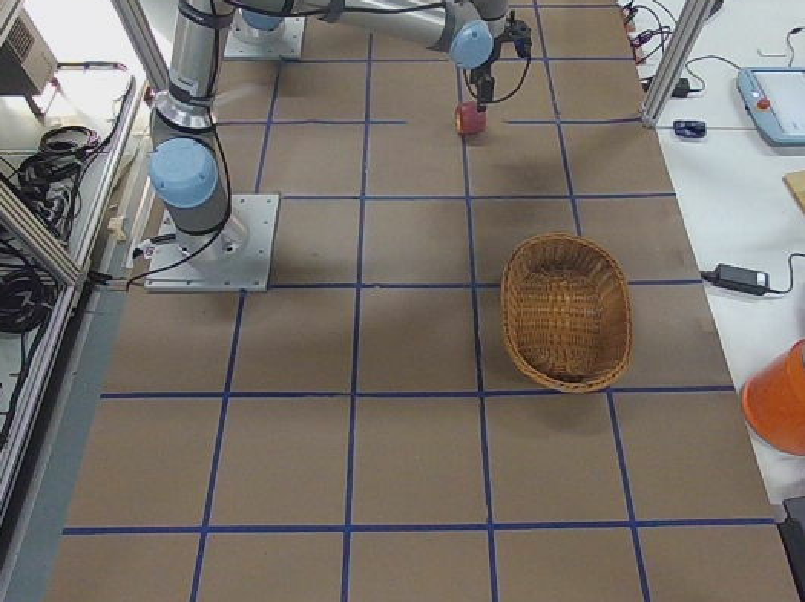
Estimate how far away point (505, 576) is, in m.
0.91
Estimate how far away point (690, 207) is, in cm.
137.6
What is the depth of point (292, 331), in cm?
112.9
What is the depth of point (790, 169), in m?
1.44
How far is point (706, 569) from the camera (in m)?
0.91
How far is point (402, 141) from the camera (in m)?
1.39
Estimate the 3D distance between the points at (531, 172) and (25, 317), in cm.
169.7
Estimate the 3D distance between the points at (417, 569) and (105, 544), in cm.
51.7
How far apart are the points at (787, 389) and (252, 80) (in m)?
1.41
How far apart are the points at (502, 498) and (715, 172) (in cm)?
102.9
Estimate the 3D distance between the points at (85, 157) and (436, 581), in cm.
216.5
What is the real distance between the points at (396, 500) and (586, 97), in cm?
111.5
